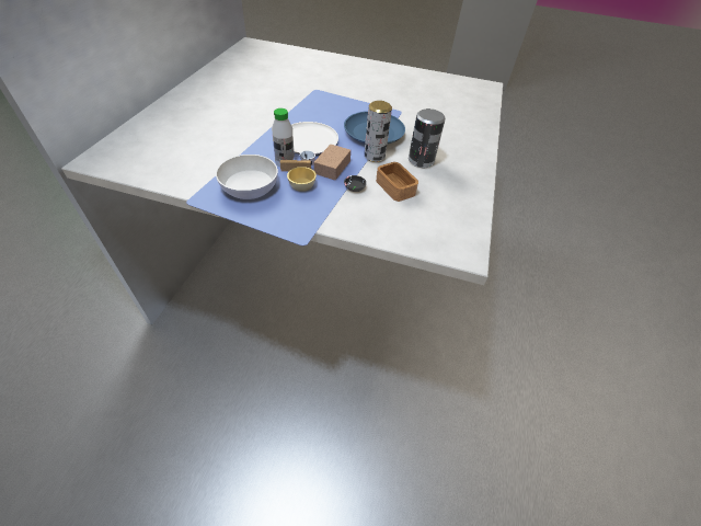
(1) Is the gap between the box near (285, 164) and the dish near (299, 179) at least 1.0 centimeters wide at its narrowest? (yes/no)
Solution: Yes.
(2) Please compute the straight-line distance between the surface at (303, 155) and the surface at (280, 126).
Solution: 10.5 centimeters.
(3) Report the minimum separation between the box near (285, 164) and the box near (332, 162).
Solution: 1.0 centimeters.
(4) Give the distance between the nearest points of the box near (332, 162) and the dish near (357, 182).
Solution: 2.3 centimeters.
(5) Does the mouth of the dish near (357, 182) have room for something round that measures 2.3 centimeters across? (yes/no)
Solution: Yes.
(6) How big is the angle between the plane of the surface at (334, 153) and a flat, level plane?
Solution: 0°.
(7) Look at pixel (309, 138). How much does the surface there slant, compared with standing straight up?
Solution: 90°.
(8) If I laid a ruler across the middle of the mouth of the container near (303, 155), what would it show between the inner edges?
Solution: 3.4 centimeters.
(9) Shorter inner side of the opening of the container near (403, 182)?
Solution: 4.9 centimeters.
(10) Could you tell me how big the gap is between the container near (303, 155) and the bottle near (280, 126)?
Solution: 1.3 centimeters.
